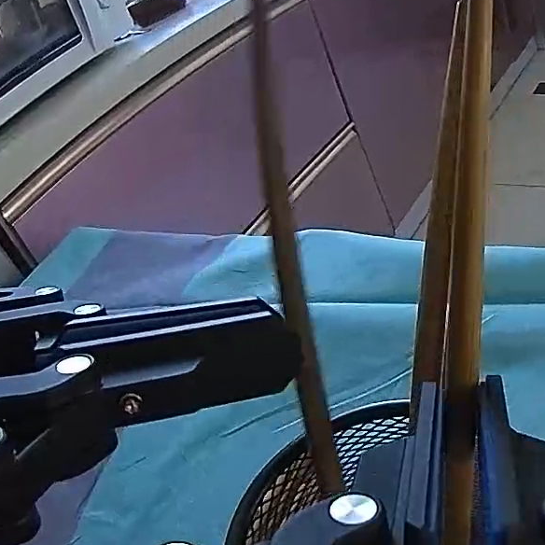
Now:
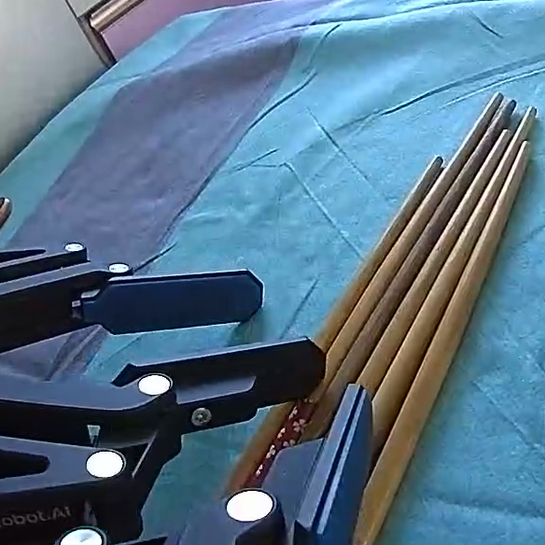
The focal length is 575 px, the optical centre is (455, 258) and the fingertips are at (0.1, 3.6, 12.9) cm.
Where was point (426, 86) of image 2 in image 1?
[258, 409]
